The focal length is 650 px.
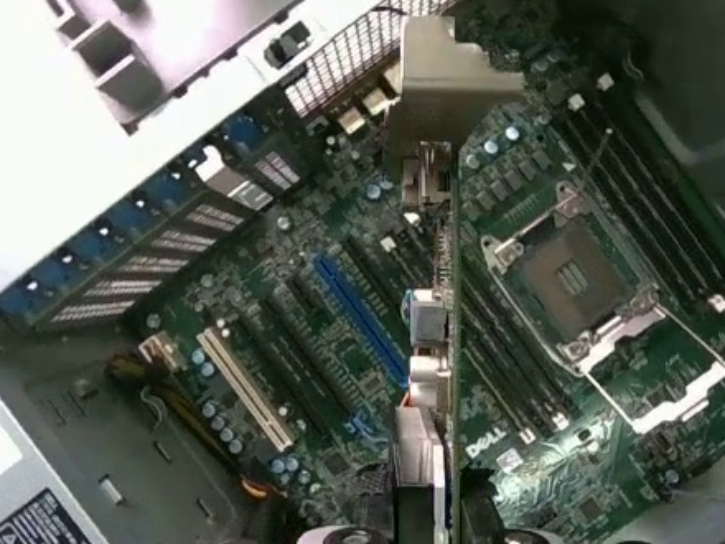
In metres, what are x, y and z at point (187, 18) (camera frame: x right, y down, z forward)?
(-0.111, -0.160, 0.420)

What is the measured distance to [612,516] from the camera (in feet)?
1.259

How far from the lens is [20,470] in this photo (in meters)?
0.258

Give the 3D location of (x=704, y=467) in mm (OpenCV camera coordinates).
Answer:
(208, 119, 380)

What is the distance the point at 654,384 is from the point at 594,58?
0.659 ft

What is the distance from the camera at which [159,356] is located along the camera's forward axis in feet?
1.201

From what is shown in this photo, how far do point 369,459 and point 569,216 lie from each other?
0.190 metres

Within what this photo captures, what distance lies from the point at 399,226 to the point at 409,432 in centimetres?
23.6

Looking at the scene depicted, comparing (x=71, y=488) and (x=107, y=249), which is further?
(x=107, y=249)

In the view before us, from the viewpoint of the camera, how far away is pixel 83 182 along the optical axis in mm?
253

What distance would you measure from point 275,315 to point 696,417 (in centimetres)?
26.2

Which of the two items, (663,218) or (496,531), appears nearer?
(496,531)

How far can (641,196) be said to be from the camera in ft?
1.260

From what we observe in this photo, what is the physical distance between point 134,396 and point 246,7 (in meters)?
0.248

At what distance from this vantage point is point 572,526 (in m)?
0.385

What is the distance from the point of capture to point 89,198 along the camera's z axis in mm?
253

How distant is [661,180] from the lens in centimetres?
38.4

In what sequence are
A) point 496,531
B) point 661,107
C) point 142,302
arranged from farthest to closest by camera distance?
point 142,302 > point 661,107 > point 496,531

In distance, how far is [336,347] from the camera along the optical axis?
397 mm

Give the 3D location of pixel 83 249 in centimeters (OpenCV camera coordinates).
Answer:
(-11.9, -0.9, 28.2)

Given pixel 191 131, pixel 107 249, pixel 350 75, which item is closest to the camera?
pixel 191 131

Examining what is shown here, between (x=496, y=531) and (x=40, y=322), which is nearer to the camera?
(x=496, y=531)

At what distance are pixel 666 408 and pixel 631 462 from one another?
0.204 ft
